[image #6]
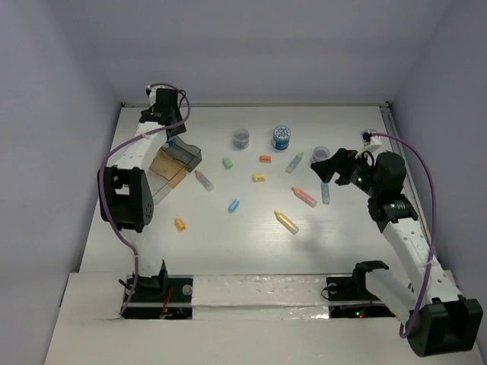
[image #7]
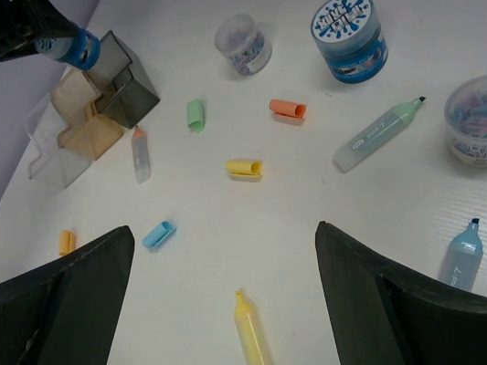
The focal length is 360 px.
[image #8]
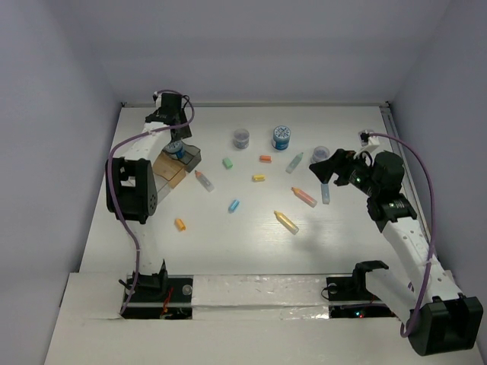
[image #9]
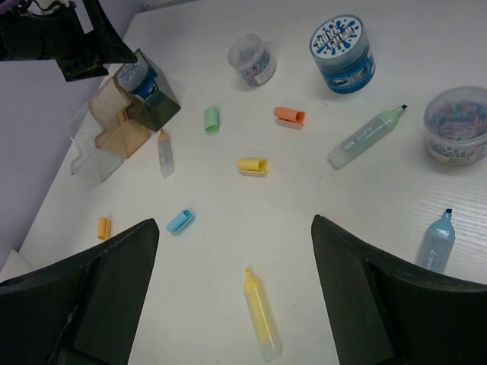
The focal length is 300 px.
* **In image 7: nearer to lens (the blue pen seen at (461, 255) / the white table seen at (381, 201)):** the blue pen
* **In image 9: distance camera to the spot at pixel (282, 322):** 339 mm
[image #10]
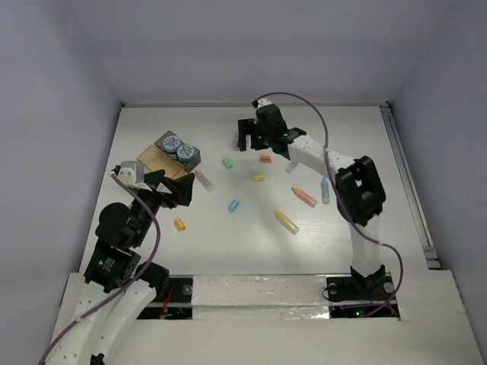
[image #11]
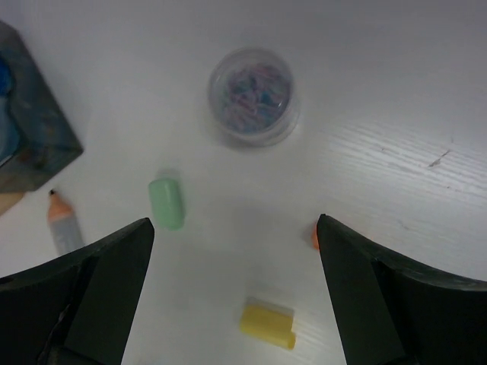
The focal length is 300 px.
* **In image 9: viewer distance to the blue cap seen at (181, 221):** 451 mm
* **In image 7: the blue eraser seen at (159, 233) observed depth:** 453 mm
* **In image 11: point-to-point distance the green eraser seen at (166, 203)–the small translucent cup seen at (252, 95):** 113 mm
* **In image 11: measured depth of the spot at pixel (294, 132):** 242 mm
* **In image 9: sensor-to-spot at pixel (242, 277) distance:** 384 mm
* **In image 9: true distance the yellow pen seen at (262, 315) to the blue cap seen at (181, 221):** 183 mm
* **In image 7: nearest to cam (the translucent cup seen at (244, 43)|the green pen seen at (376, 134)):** the green pen
